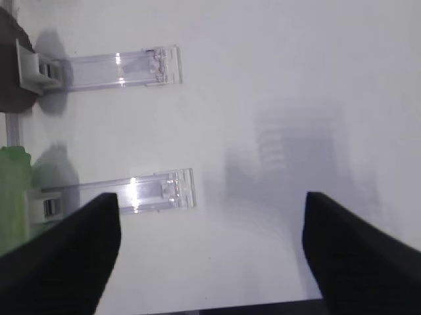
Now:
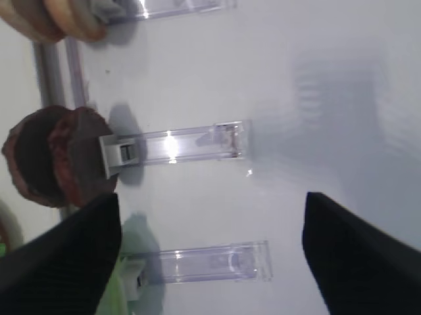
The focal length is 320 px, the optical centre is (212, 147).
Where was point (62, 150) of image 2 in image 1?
out of view
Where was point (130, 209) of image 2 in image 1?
[49, 139]
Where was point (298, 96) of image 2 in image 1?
[221, 27]
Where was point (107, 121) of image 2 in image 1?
[32, 44]
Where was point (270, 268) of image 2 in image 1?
[193, 196]
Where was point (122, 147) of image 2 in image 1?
[42, 61]
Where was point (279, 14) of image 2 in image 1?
out of view
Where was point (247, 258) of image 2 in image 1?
[170, 186]
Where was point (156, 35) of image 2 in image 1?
out of view
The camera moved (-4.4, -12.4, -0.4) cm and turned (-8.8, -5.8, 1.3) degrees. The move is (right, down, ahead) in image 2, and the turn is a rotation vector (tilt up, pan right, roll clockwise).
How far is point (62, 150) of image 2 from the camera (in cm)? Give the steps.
Match in image 1: out of view, so can't triangulate
Estimated depth ≈ 24.1 cm
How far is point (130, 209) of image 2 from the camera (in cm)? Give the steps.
Match in image 1: (49, 139)
Lens distortion: small
With the camera's turn undone = (49, 139) rotated by (8.8, 5.8, -1.3) degrees = (85, 94)
Disparity in y = 94 − 209 = -115 px
Pixels from centre = 94 − 147 = -53 px
Depth = (focal length × move down − pixels from centre × move ahead) / disparity = (320 × (-12.4) − (-53) × (-0.4)) / (-115) = (-3968 − 21.2) / (-115) = -3989.2 / (-115) = 34.7 cm
